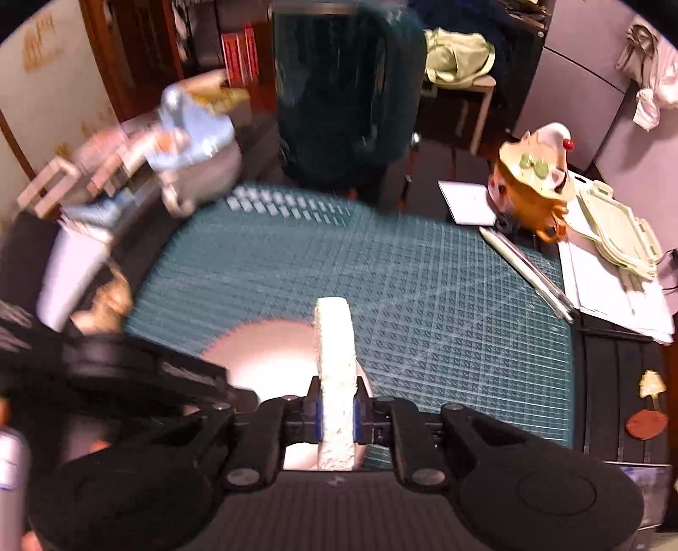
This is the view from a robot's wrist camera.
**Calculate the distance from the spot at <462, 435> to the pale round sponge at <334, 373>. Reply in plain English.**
A straight line from the spot at <462, 435> to the pale round sponge at <334, 373> would be 56 millimetres long.

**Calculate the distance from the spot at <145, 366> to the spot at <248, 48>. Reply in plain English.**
A straight line from the spot at <145, 366> to the spot at <248, 48> would be 2168 millimetres long.

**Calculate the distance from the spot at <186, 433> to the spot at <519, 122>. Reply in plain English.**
A straight line from the spot at <186, 433> to the spot at <519, 122> would be 1793 millimetres long.

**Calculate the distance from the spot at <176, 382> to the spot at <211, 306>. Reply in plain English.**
A straight line from the spot at <176, 382> to the spot at <211, 306> would be 163 millimetres long.

